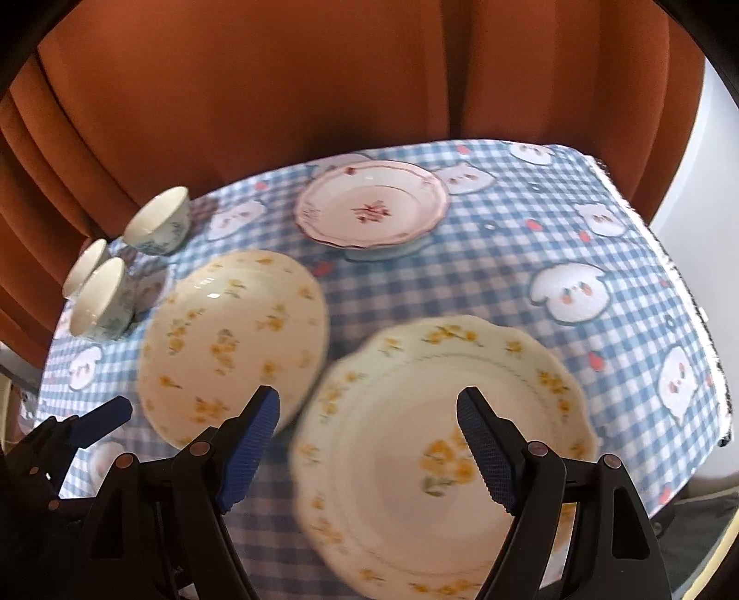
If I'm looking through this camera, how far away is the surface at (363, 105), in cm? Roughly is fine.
35 centimetres from the camera.
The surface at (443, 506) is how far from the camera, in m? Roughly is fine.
0.16 metres from the camera.
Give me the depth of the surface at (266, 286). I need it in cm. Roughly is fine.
Around 26 centimetres.
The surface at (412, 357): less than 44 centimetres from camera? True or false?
True
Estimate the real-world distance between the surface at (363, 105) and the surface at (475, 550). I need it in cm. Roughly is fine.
Approximately 54 centimetres.
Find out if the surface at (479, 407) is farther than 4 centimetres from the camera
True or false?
True
